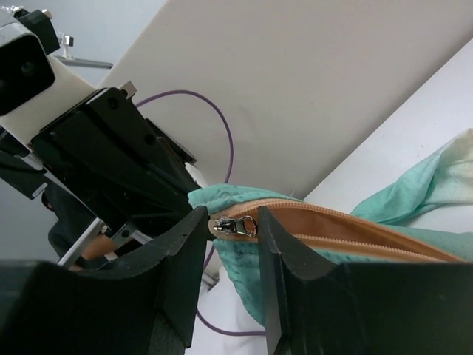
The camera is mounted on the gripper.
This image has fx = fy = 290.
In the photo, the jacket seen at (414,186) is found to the right of the gripper.
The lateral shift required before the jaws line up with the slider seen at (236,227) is 0.3 cm right.
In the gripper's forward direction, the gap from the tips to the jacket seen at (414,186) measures 19.7 cm.
